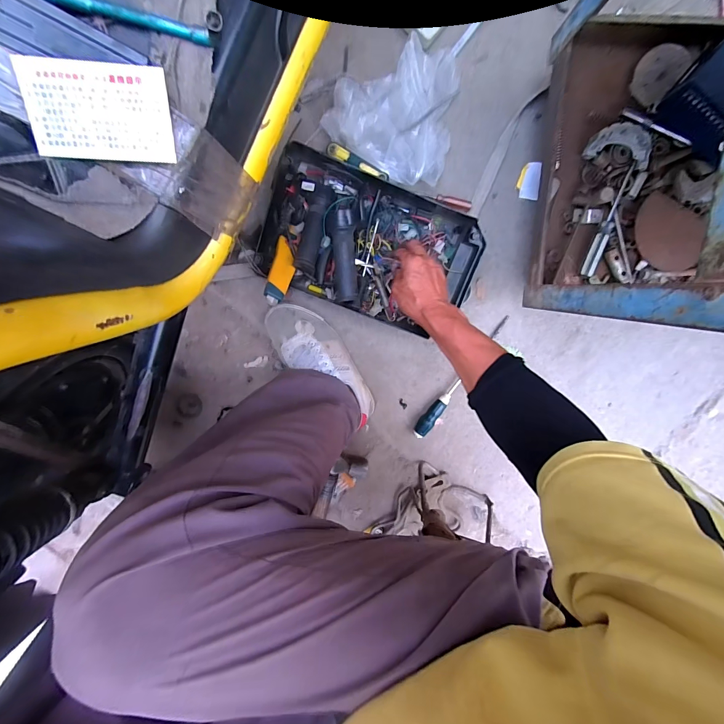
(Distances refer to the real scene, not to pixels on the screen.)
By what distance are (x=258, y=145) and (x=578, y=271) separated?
511mm

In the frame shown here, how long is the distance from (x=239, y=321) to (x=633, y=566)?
24.81 inches

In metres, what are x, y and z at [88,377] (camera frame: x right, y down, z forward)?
(-0.360, 0.020, 0.451)

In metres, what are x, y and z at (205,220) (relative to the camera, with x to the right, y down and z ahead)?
(-0.143, -0.129, 0.313)

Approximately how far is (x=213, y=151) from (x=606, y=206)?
0.573m

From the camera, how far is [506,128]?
0.577 m

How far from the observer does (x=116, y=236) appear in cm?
24.9

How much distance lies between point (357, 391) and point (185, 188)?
42.6 centimetres

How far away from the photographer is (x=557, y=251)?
0.554 meters

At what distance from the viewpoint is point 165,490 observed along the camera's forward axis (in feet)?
0.937

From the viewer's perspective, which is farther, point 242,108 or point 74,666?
point 242,108

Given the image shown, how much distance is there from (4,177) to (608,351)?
859 mm

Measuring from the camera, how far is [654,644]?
15.5cm

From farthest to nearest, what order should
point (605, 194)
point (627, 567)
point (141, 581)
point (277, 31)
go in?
1. point (605, 194)
2. point (277, 31)
3. point (141, 581)
4. point (627, 567)

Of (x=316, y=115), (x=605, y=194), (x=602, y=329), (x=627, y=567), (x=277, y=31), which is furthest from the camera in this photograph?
(x=602, y=329)

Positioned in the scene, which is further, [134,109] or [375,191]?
[375,191]

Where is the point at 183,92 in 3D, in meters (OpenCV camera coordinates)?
(-0.130, -0.196, 0.249)

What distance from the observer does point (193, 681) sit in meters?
0.214

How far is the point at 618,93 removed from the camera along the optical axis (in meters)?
0.502

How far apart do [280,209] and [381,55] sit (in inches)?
12.08

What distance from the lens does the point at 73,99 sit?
22.6 centimetres

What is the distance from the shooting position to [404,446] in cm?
71.2
